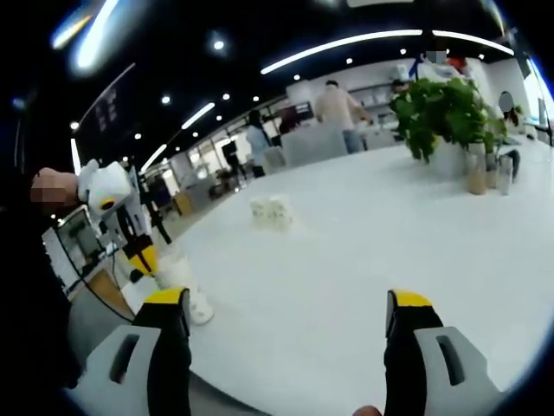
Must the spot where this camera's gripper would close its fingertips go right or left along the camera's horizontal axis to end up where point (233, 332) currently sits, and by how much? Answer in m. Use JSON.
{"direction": "left", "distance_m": 0.088}

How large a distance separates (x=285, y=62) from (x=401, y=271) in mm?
4201

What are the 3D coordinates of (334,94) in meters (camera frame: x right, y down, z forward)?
(0.657, -1.586, 2.077)

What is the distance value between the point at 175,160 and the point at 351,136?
5232 mm

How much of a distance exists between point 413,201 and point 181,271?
48.0 cm

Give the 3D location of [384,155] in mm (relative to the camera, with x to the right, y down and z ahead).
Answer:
(498, -279, 805)

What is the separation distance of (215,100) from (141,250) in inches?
199.22

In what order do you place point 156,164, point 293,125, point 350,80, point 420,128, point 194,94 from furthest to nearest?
point 156,164 → point 350,80 → point 194,94 → point 293,125 → point 420,128

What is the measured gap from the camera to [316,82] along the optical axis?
13.876 ft

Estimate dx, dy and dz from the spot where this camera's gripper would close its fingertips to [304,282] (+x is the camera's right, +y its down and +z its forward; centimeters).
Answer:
(1.7, 5.8, 14.6)

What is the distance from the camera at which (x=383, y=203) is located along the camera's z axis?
0.406 meters

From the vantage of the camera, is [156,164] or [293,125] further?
[156,164]

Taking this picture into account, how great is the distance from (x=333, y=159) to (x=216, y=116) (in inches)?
211.66

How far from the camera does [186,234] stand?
75.6cm

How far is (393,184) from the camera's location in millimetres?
477

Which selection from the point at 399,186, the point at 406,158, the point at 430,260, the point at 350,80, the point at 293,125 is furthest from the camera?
the point at 350,80

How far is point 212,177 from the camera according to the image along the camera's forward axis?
503.3 cm

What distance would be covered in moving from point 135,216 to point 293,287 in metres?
0.274

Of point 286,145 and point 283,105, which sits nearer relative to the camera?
point 286,145

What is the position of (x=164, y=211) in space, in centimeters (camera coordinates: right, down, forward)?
(-372.6, 3.3, 477.9)

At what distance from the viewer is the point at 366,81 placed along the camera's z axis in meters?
3.607

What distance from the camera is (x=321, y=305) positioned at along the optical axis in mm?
222

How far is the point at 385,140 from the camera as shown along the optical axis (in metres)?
2.305

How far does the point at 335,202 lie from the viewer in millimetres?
513

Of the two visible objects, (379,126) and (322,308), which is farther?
(379,126)

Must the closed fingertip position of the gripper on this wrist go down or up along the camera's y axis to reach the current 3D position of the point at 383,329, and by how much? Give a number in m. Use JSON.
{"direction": "down", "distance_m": 0.077}

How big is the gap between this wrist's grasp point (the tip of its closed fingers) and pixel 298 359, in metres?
0.115
